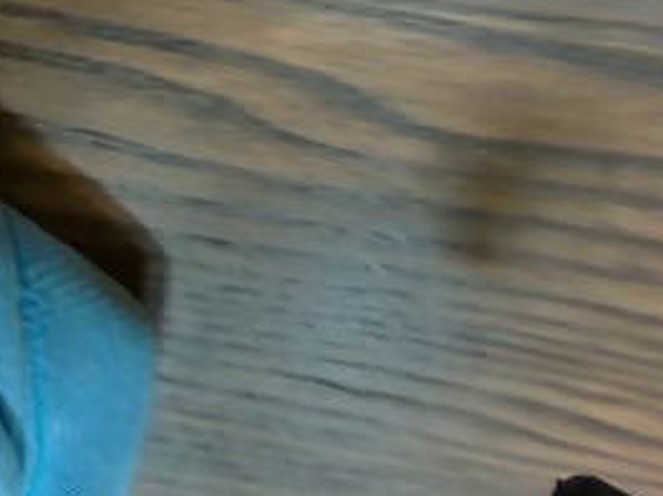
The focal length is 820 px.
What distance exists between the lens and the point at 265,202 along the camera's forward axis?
11.3 cm

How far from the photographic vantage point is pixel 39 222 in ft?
0.366

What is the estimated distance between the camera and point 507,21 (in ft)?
0.337

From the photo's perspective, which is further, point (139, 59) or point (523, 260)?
point (523, 260)

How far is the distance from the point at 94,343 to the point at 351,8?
0.059 m

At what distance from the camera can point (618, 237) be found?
12.1 centimetres

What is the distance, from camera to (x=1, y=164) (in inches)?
4.18

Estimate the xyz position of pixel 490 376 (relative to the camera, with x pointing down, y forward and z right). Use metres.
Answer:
(0.019, 0.133, 0.023)

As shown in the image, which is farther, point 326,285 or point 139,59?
point 326,285

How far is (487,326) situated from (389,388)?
1.8 cm

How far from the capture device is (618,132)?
112 mm

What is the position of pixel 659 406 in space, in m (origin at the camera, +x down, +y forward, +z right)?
(0.024, 0.138, 0.049)

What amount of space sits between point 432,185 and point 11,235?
0.057 metres

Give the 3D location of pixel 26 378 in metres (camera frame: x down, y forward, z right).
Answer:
(0.019, 0.114, -0.044)

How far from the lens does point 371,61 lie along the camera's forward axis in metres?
0.104

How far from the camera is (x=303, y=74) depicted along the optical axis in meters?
0.104

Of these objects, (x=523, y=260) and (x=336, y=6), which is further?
(x=523, y=260)

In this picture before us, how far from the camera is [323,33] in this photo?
0.332ft

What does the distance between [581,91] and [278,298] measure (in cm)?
4.9

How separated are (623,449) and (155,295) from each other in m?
0.079

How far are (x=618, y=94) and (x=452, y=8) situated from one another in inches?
0.95
